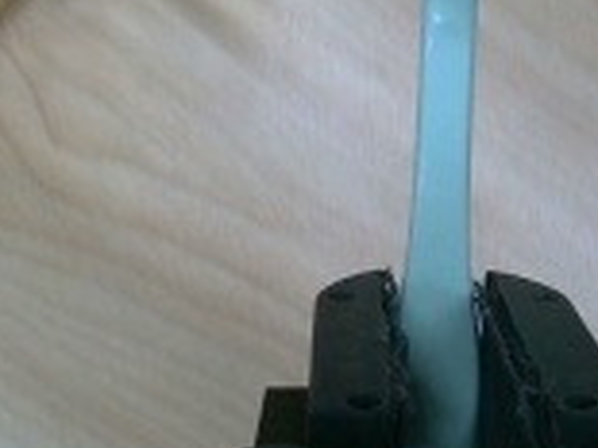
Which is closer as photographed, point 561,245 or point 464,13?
point 464,13

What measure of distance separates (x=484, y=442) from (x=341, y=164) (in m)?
0.116

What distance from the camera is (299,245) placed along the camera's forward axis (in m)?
0.199

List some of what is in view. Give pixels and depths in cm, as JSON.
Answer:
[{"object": "toothbrush", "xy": [441, 117], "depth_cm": 9.7}]

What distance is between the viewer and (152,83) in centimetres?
21.4

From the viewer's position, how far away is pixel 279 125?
0.206 metres

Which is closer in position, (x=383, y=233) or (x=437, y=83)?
(x=437, y=83)

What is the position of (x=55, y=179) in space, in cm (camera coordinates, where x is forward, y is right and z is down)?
(21.3, -5.9, -1.0)

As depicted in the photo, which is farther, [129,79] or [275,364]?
[129,79]

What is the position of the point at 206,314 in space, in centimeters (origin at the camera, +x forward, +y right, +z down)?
(19.9, -2.1, 2.2)

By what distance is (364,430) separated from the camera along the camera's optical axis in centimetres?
7.5

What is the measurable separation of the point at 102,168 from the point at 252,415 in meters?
0.071

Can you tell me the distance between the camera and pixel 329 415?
2.98 inches

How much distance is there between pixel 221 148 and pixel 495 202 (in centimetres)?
6.7

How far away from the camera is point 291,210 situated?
201 millimetres

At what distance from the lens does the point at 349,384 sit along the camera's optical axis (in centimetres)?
8.0

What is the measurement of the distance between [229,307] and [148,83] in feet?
0.197

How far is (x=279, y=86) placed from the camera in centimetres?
20.8
